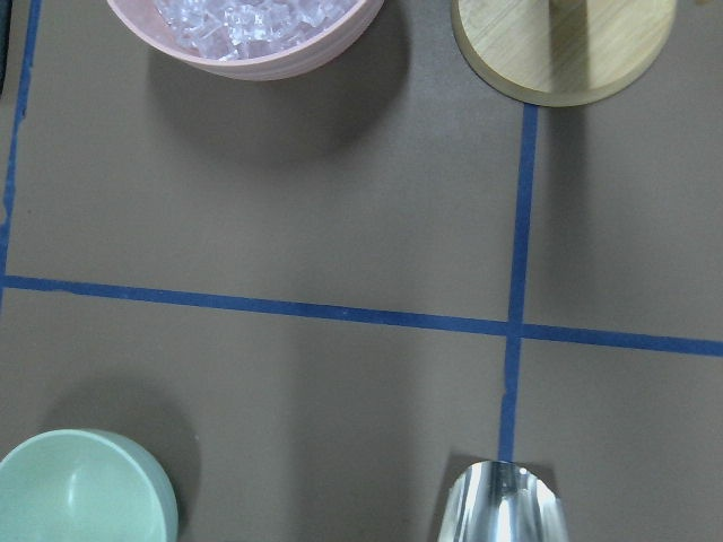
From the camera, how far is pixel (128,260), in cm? about 40.7 centimetres
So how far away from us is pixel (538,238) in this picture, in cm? about 36.4 centimetres
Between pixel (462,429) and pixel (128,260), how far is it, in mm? about 282 millimetres
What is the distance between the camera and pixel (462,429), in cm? about 36.4 centimetres
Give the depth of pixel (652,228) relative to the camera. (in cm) about 35.4 centimetres
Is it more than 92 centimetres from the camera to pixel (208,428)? no
